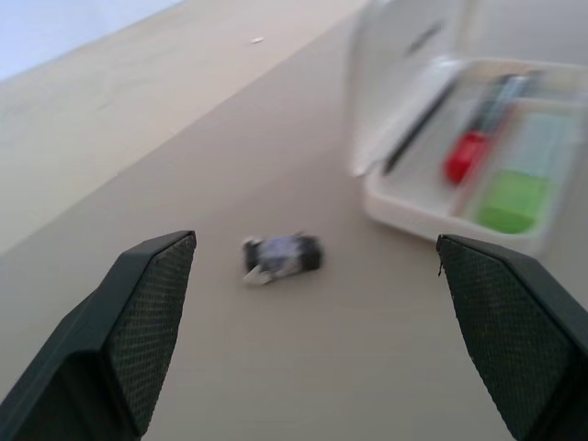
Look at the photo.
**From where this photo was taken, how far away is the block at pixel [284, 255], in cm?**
about 18.3 centimeters

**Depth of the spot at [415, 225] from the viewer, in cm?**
about 18.9 centimeters

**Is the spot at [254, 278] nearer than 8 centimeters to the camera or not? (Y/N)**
N

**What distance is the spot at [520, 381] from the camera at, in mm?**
about 67 millimeters

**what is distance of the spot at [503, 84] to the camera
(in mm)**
about 278 millimeters

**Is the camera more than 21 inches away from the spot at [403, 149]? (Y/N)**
N

